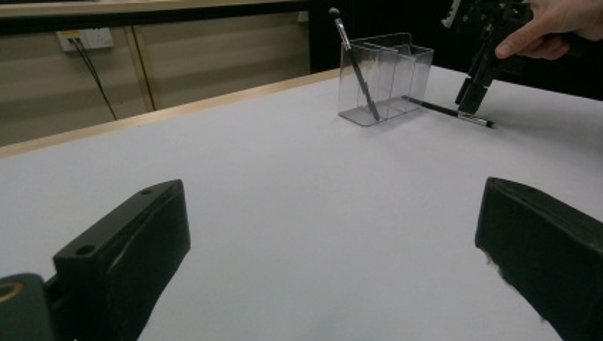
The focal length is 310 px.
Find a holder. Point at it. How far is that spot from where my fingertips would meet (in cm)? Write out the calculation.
Where the fingertips would meet: at (328, 191), depth ≈ 11.4 cm
Holder: at (394, 63), depth ≈ 38.7 cm
Forward = object depth − fingertip depth = 38.7 − 11.4 = 27.3 cm
Right of the fingertips ≈ 10.7 cm
Down from the fingertips ≈ -14.3 cm
Distance = √(forward² + right² + down²) = √(27.3² + 10.7² + (-14.3)²) = 32.6 cm
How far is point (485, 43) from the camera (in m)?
0.389
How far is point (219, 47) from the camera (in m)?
1.496
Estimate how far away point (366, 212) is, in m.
0.270
